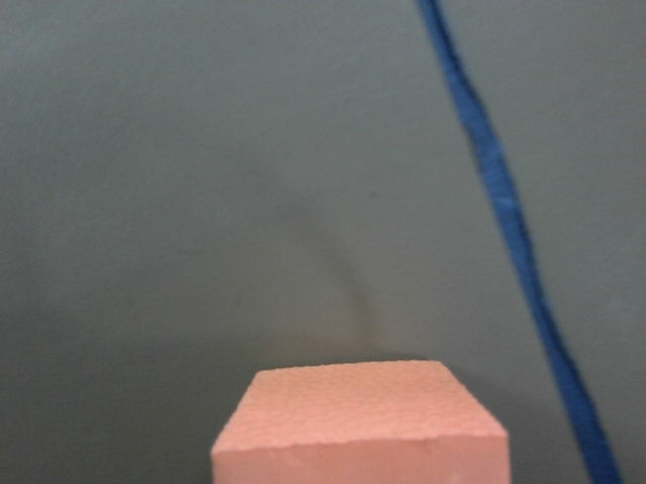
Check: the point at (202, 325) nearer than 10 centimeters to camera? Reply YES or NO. NO
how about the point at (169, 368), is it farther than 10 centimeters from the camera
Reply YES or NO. YES
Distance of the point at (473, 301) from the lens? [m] The range from the camera to the point at (473, 301) is 0.159 meters.
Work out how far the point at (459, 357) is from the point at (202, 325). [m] The straight-line distance between the point at (459, 357) and the point at (202, 325) is 0.088 meters.
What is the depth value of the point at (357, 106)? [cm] The distance between the lens and the point at (357, 106) is 15.9 centimeters.
